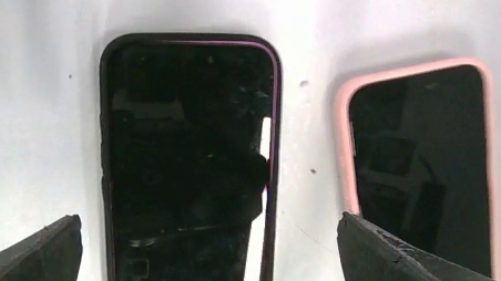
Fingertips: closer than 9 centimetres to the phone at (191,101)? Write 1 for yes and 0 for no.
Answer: 1
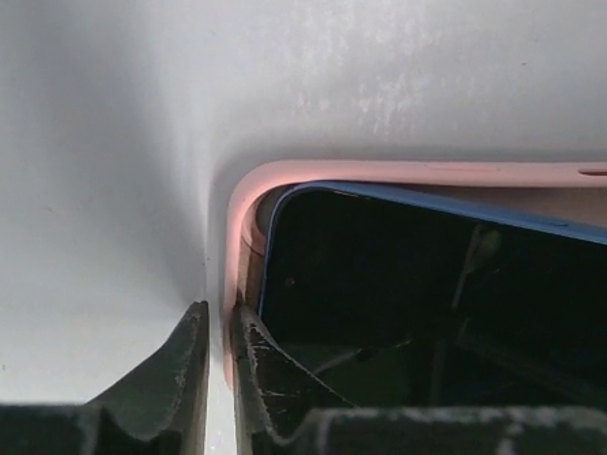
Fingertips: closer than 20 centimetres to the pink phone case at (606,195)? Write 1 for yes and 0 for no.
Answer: 1
